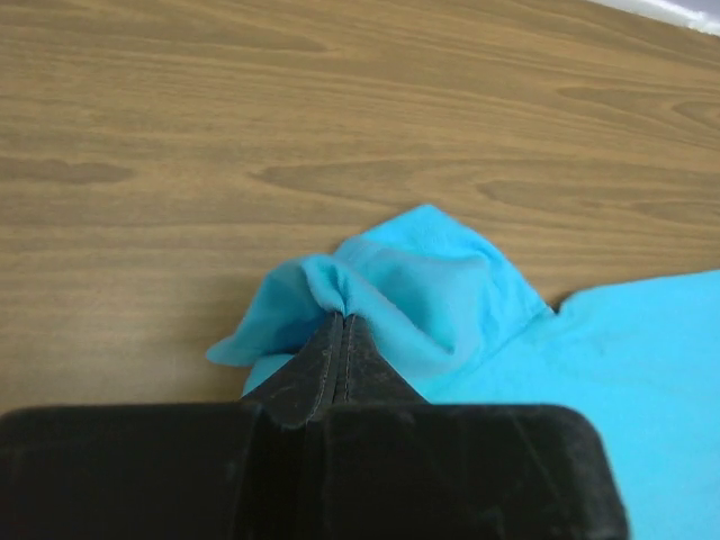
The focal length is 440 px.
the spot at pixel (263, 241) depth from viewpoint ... 20.5 cm
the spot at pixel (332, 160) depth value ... 22.1 cm
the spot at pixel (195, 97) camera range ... 20.4 cm
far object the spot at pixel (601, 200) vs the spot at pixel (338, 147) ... the spot at pixel (601, 200)
